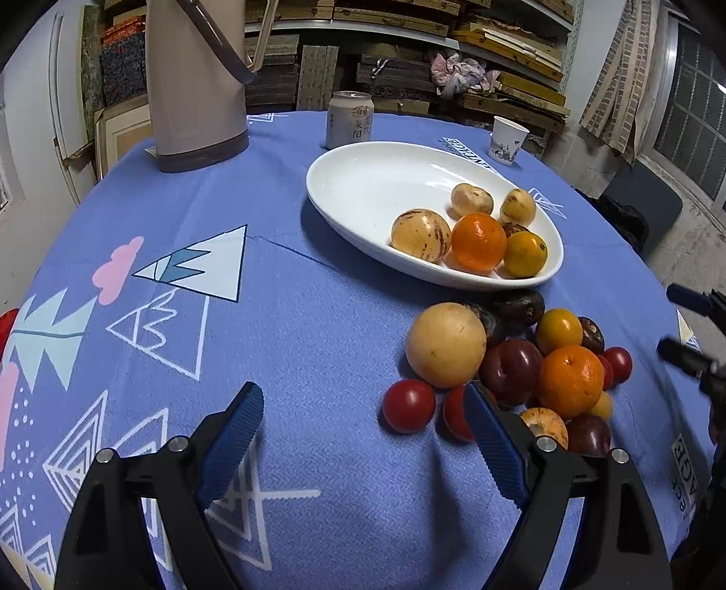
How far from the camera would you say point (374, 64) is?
1.014m

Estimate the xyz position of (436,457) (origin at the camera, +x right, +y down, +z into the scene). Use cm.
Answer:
(3.9, 8.4, 13.0)

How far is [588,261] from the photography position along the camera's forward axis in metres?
0.283

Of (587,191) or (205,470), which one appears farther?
(587,191)

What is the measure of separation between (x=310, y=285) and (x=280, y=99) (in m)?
1.300

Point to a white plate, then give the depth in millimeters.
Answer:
[362,185], 293 millimeters

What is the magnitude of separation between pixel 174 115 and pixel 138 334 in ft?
1.011

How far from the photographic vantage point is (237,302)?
185mm

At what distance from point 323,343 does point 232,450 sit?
9.6 centimetres

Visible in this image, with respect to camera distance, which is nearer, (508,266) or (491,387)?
(491,387)

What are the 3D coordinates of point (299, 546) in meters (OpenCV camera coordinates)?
(-0.029, 0.114, 0.092)

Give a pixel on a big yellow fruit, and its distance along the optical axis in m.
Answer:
(446, 344), 0.138 m

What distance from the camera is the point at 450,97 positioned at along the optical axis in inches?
42.43

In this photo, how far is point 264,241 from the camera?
230 millimetres

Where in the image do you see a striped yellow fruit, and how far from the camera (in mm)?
(419, 235), 195 mm

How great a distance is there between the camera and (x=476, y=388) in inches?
4.08

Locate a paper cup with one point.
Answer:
[508, 139]

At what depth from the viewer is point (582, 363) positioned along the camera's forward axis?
0.429 ft

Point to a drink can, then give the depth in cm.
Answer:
[349,119], 33.8 cm

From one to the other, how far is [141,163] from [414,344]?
516 millimetres

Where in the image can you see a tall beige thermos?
(194,75)

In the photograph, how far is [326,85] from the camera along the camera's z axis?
1.078m

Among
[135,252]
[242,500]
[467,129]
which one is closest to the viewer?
[242,500]
